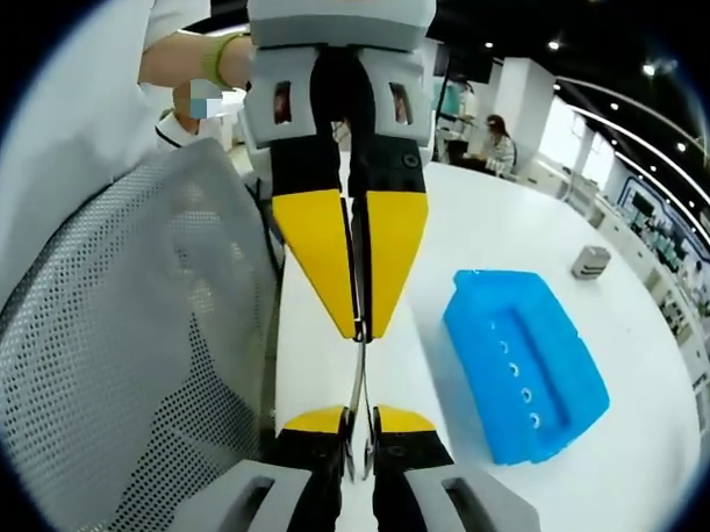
Q: Work out how far the point at [478, 167] is from the camera's viewpoint. Round it.
A: 202 centimeters
Q: Work out how far the point at [529, 295] is from the camera's viewpoint. Round it.
A: 22 centimeters
Q: Work out how far the point at [307, 208] is from the camera's viewpoint. Round it.
A: 7 centimeters
Q: Work out how far the point at [220, 393] is from the camera's viewpoint. Round it.
A: 14 centimeters
Q: Work out how far the point at [352, 375] is from the camera's viewpoint. Round it.
A: 17 centimeters
